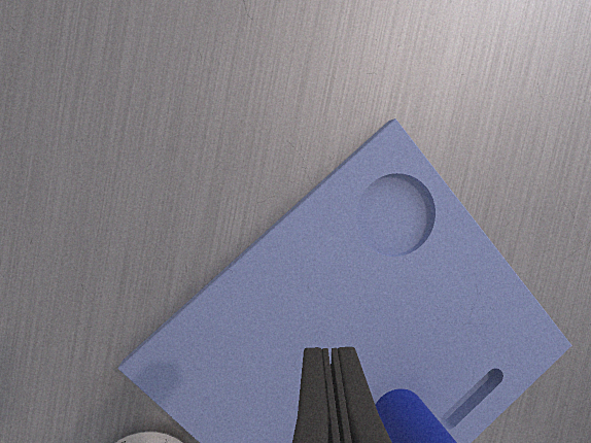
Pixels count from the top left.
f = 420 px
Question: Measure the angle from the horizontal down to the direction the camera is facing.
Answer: 79 deg.

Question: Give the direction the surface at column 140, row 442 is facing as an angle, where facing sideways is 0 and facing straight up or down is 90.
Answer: 0 deg.

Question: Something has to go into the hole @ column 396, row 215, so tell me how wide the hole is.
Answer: 4 centimeters.

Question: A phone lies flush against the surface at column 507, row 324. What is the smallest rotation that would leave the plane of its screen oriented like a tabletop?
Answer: 0 deg.

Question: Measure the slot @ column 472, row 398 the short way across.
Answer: 1 centimeter.

